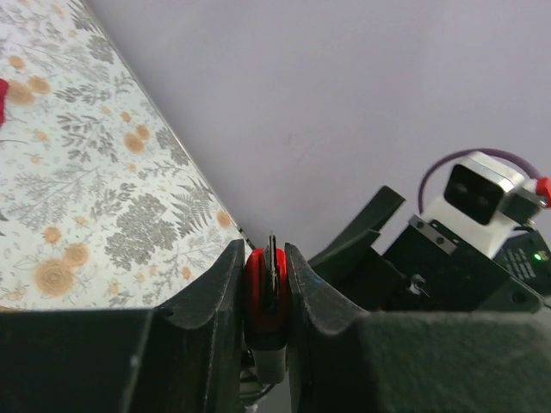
3D dist the spot at (13, 268) to the spot at (247, 19) (cm):
53.1
the spot at (247, 19) distance from lens (cm):
60.5
camera depth of the spot at (38, 35) (cm):
52.8
camera-nearest of the spot at (13, 268) and the spot at (329, 135):
spot at (13, 268)
distance the spot at (472, 107) to the spot at (329, 135) (cm):
24.4
distance to the spot at (301, 181) minus distance to the spot at (48, 91) (cm):
21.2
the spot at (48, 91) distance from the spot at (301, 181) (cm):
47.0
